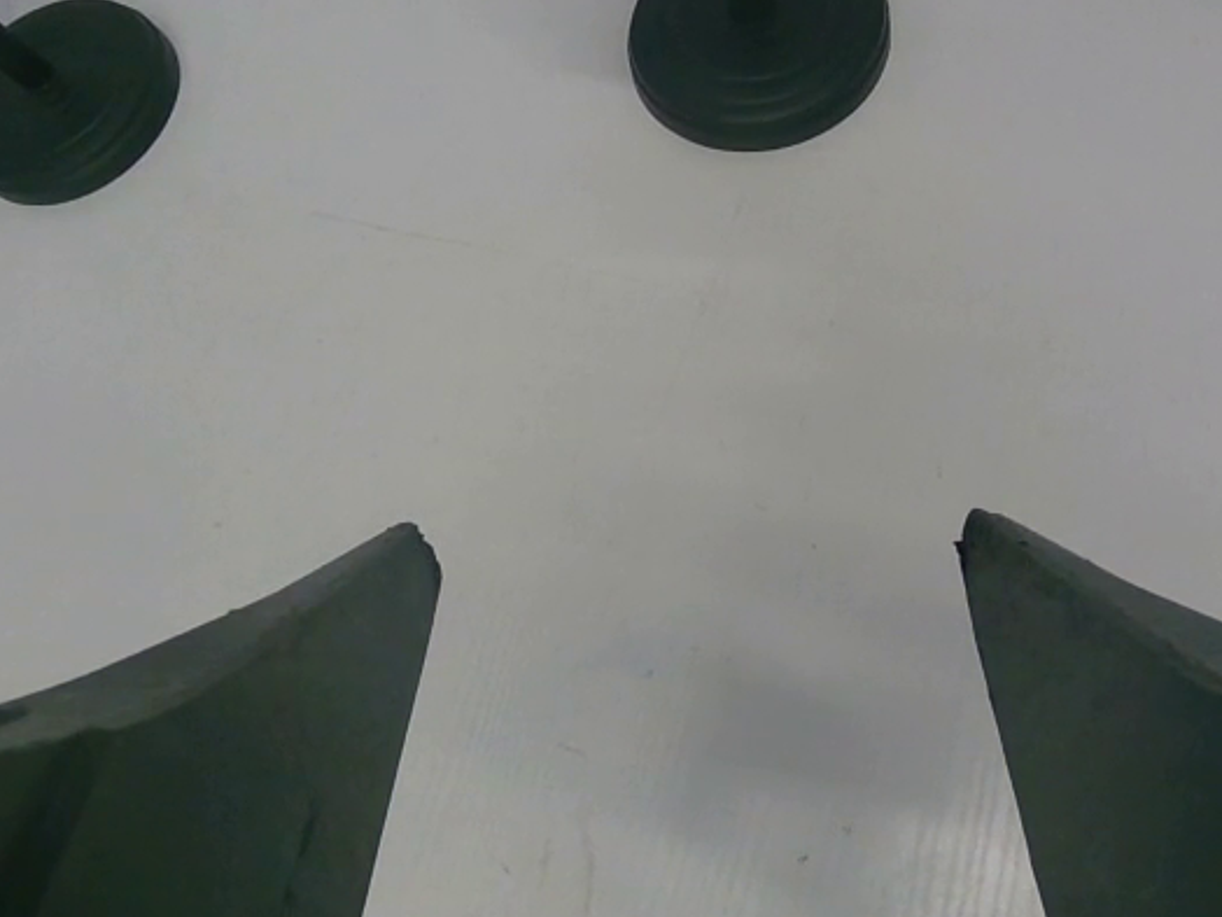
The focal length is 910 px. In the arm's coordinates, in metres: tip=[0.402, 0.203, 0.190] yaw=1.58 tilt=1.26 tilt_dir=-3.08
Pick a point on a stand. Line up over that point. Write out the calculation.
Stand: pixel (68, 92)
Spot straight below the gripper: (785, 667)
Gap right in the picture ~ -0.328 m
Gap up in the picture ~ 0.268 m
Picture right, in the arm's axes = (cos(yaw), sin(yaw)) = (cos(1.58), sin(1.58)) = (-0.009, 1.000)
Picture up, in the arm's axes = (-sin(yaw), cos(yaw)) = (-1.000, -0.009)
Move = gap right * picture right + gap up * picture up = -0.328 * (-0.009, 1.000) + 0.268 * (-1.000, -0.009) = (-0.265, -0.330) m
Goal = tip + move = (0.402, 0.203) + (-0.265, -0.330) = (0.137, -0.127) m
Length of the move = sqrt((-0.265)**2 + (-0.330)**2) = 0.423 m
Lined up to begin with (within 0.02 m)? 0.423 >= 0.02, so no
